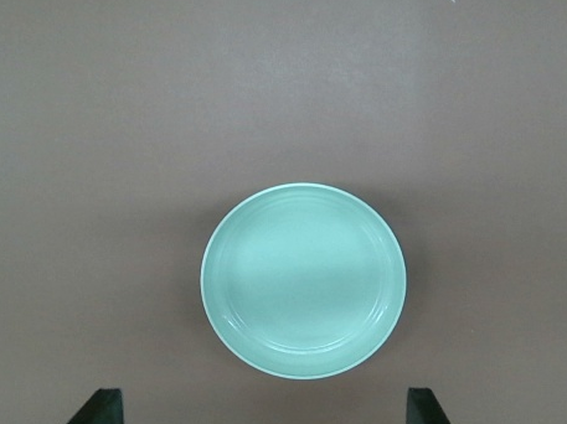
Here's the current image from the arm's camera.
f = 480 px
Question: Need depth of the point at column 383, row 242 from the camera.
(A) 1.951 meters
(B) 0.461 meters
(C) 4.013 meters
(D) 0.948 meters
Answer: B

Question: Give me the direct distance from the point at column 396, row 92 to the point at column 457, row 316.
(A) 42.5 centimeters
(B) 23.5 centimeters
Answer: B

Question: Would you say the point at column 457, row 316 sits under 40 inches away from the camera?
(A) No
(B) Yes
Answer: B

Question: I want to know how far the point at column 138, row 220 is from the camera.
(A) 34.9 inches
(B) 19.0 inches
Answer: B

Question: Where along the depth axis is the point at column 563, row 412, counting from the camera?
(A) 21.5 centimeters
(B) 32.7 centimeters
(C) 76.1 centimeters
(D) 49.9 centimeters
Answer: D

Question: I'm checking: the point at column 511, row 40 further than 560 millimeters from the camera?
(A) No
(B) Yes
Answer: A

